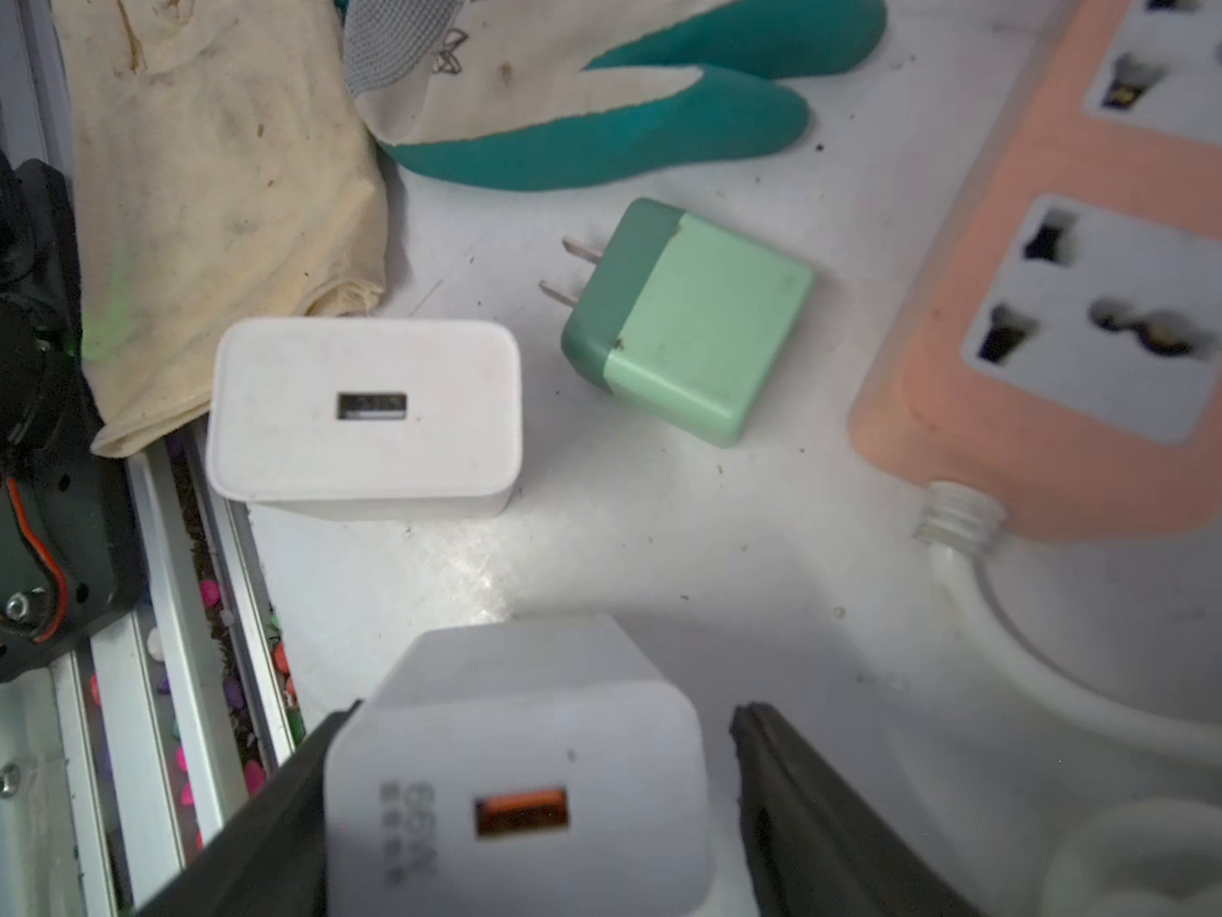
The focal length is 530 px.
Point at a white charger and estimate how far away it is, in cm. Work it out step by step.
Position in the image: (363, 416)
Edges: (211, 416), (521, 422)
Size in pixels = √((521 - 211)² + (422 - 416)²) = 310 px
True size ≈ 5.4 cm
Distance from the camera = focal length × true size / size in pixels = 530 × 5.4 / 310 = 9.2 cm
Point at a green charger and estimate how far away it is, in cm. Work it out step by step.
Position in the image: (689, 322)
Edges: (593, 275), (774, 361)
Size in pixels = √((774 - 593)² + (361 - 275)²) = 200 px
True size ≈ 4.4 cm
Distance from the camera = focal length × true size / size in pixels = 530 × 4.4 / 200 = 11.7 cm
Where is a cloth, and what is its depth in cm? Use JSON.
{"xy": [225, 181], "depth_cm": 19.6}
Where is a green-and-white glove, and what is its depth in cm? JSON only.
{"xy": [583, 83], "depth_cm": 13.8}
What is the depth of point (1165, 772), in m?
0.100
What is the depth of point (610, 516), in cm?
13.9
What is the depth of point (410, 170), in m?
0.173
